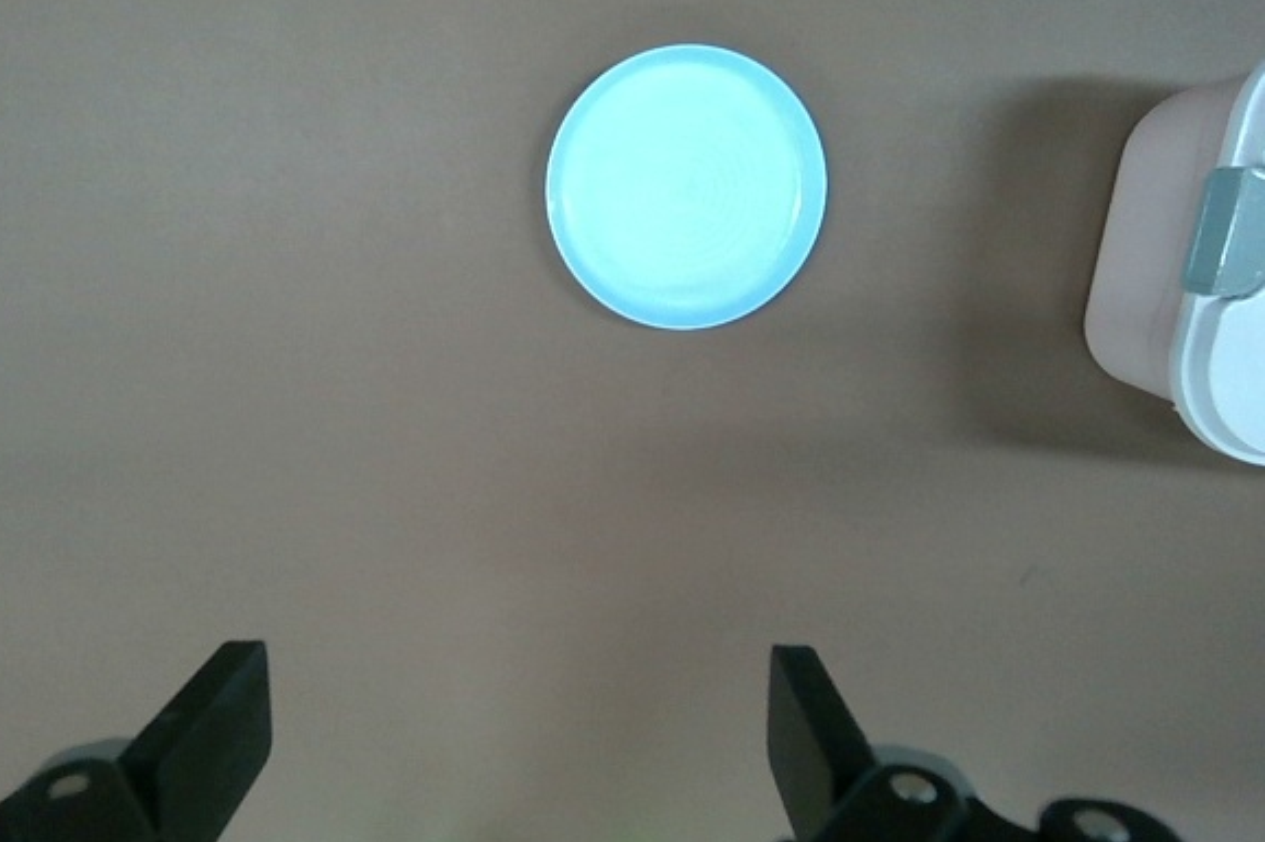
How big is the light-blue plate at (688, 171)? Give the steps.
True size ≈ 18.5 cm
Opposite edges: (585, 287), (786, 86)
Size in the image = √((786 − 585)² + (287 − 86)²) = 284 px
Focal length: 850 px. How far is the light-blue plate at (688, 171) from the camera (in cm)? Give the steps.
Distance = focal length × true size / size in the image = 850 × 18.5 / 284 = 55.4 cm
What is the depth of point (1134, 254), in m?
0.52
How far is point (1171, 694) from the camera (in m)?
0.65
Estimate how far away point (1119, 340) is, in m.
0.54
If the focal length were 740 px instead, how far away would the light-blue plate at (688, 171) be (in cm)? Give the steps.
Distance = focal length × true size / size in the image = 740 × 18.5 / 284 = 48.2 cm
